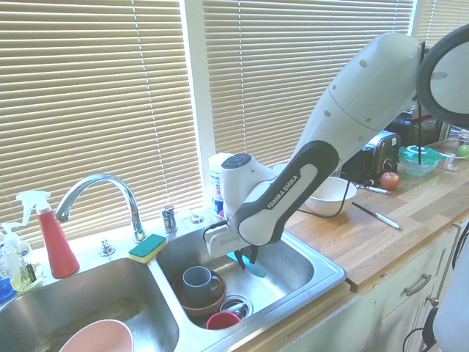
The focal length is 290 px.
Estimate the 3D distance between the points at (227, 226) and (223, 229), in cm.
1.4
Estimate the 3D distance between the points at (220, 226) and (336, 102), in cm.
40.3
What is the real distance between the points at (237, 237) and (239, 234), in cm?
1.1
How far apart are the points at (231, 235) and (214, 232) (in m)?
0.04
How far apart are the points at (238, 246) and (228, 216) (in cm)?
11.0
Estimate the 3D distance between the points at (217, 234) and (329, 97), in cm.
40.4
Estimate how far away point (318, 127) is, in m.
0.46
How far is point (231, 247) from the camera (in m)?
0.73
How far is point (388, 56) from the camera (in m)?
0.38
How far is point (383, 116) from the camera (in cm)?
42.1
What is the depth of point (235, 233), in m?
0.72
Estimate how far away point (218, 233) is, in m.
0.70
